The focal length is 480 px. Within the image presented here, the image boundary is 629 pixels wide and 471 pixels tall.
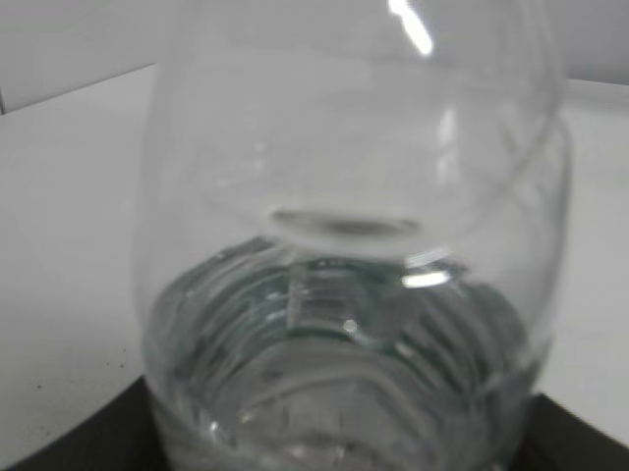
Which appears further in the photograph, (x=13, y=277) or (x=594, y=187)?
(x=594, y=187)

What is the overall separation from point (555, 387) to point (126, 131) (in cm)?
30.6

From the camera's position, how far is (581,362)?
16.9 cm

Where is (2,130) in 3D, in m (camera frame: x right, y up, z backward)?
(-0.209, 0.061, -0.322)

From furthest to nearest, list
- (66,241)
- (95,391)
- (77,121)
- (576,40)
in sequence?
(576,40), (77,121), (66,241), (95,391)

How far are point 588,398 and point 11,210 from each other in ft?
0.886

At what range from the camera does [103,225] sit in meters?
0.250

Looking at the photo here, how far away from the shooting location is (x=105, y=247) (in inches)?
9.22

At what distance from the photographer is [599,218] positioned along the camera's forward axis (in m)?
0.269

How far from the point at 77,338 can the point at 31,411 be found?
0.108 feet

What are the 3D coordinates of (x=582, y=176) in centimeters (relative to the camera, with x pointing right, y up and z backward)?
(17.3, 3.0, -31.7)

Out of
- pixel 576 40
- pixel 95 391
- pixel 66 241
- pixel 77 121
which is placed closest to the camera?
pixel 95 391

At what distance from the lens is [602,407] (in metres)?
0.154

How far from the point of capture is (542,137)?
13.93 inches

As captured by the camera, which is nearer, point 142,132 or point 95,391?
point 95,391

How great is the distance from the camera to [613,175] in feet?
1.078

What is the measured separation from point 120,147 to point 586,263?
11.12 inches

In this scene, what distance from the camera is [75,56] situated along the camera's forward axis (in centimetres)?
41.0

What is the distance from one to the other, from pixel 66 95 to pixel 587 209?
0.376m

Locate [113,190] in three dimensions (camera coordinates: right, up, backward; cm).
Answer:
(-11.7, 1.8, -27.8)

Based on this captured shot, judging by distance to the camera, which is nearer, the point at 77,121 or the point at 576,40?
the point at 77,121

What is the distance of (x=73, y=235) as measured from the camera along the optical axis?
0.782 feet

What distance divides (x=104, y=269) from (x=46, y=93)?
25.2cm
